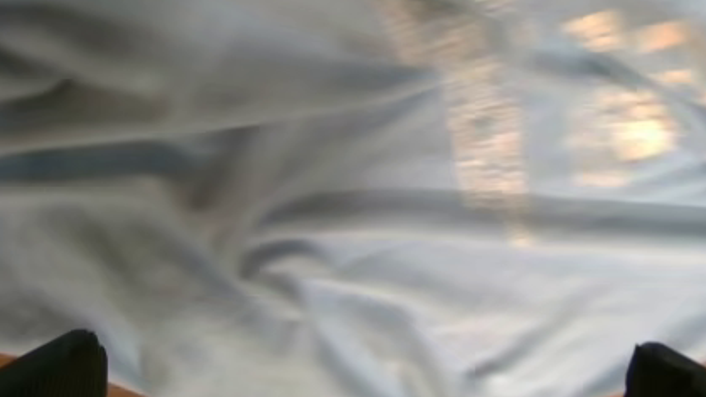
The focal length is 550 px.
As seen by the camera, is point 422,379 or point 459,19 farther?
point 422,379

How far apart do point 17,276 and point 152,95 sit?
8.9 centimetres

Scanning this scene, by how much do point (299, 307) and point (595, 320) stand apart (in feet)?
0.46

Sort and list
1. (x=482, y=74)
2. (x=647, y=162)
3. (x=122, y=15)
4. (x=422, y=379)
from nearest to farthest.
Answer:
(x=122, y=15)
(x=482, y=74)
(x=647, y=162)
(x=422, y=379)

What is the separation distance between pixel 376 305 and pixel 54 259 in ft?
0.41

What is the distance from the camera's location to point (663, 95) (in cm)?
20.2

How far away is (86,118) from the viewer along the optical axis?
17.8 cm

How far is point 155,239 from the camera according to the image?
0.20 meters

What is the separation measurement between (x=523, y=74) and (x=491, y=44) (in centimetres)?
1.7

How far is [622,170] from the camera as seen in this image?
0.710ft

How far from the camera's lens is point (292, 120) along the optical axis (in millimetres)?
188

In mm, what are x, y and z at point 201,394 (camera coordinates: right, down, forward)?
(-66, 85, 244)

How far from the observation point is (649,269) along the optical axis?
245 millimetres

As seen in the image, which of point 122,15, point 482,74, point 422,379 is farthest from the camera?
point 422,379

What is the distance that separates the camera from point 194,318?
0.734 ft

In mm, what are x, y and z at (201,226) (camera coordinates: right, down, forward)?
(-55, 10, 203)

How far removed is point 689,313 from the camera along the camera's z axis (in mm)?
262

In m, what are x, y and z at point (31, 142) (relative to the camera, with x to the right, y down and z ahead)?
(-0.105, -0.019, 0.179)

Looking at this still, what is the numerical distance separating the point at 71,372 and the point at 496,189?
0.532 feet

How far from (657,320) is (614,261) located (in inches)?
1.95

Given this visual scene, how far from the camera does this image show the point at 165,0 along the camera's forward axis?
0.16 metres

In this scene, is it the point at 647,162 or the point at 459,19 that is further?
the point at 647,162

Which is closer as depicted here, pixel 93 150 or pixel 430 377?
pixel 93 150
